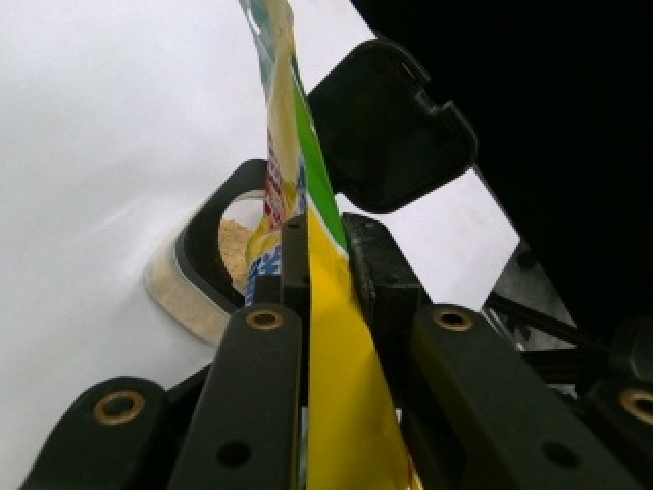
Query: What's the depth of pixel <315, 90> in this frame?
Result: approximately 8.1 inches
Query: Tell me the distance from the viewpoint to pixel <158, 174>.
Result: approximately 10.8 inches
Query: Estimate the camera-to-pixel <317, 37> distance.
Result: approximately 15.4 inches
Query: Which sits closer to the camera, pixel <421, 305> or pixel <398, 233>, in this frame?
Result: pixel <421, 305>
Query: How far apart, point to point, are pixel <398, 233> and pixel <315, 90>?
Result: approximately 7.9 inches
